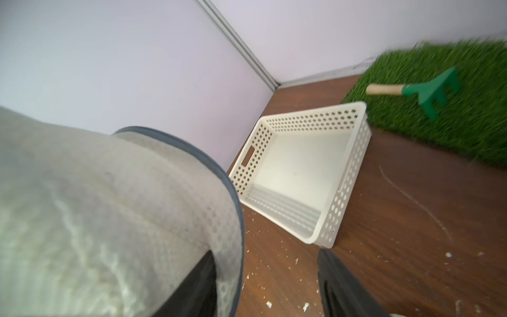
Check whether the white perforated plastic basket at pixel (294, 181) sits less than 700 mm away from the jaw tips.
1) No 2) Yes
2
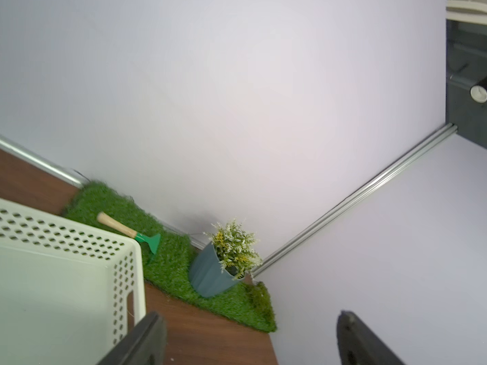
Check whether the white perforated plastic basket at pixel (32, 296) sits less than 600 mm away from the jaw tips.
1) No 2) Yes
2
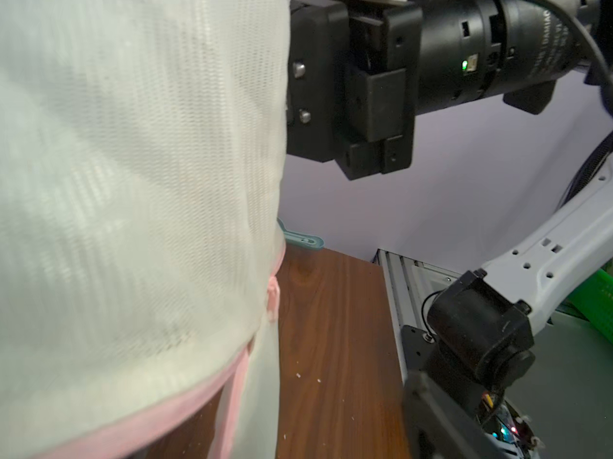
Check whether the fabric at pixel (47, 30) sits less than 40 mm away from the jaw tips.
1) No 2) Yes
1
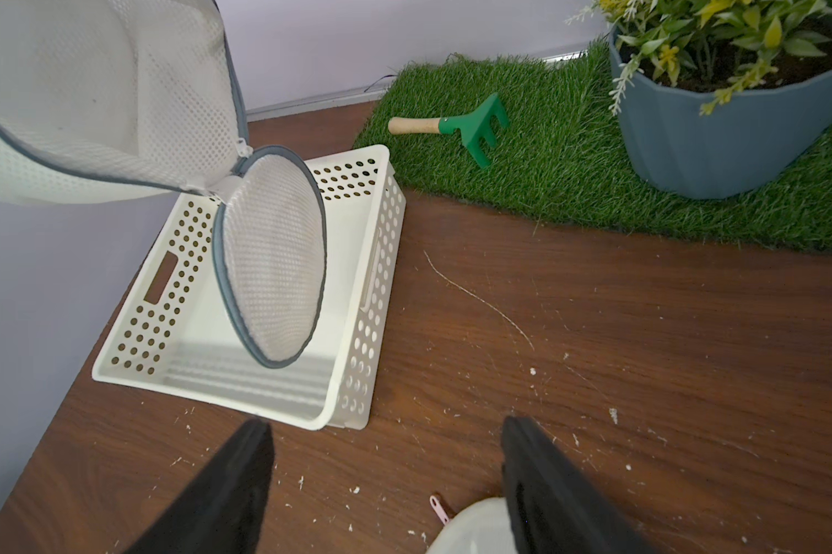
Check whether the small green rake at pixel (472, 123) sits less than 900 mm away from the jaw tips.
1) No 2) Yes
2
